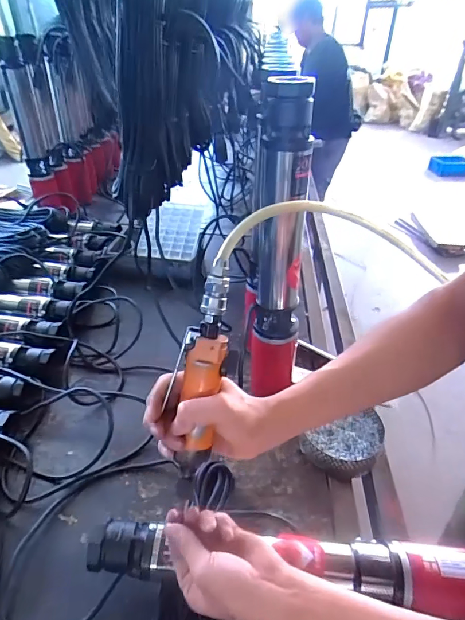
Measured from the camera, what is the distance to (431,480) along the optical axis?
1.372 m

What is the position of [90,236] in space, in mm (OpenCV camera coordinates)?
(-405, -210, 1155)

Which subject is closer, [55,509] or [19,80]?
[55,509]

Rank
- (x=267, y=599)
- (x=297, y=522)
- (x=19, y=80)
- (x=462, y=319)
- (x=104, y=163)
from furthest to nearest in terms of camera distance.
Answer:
1. (x=104, y=163)
2. (x=19, y=80)
3. (x=297, y=522)
4. (x=462, y=319)
5. (x=267, y=599)

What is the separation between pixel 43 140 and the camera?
1.300 m

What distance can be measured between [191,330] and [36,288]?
2.456 ft

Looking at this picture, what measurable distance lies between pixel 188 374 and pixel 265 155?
0.303 meters

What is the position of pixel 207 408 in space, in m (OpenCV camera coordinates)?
(-0.022, 0.089, 0.361)

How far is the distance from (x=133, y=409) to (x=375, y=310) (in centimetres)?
219.9

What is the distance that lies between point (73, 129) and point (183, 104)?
779 millimetres

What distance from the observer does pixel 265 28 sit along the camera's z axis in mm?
2029

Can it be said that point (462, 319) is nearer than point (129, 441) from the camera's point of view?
Yes

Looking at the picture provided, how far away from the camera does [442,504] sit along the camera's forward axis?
1.337 meters

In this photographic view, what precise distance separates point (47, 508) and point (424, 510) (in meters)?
1.246

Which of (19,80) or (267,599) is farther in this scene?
(19,80)

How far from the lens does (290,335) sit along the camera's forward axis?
2.085 feet

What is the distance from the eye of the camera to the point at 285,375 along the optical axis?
768 mm

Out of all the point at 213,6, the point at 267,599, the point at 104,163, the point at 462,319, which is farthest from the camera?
the point at 104,163

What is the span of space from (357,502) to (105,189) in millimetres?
1348

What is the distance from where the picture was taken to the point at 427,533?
1.294 meters

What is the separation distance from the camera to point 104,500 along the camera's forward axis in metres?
0.601

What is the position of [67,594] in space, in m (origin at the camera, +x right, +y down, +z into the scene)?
(-0.206, 0.357, 0.503)

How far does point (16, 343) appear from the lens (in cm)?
79.2
